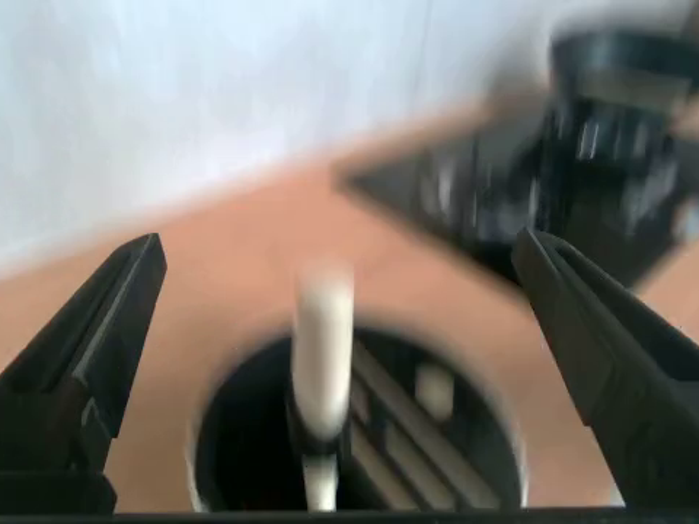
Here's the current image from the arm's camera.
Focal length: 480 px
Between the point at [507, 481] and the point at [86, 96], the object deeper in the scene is the point at [86, 96].
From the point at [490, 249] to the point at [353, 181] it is 249 millimeters.
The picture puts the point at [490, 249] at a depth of 696 millimeters.
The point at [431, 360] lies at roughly 243 millimeters from the camera.
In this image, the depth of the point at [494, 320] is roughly 596 millimeters.
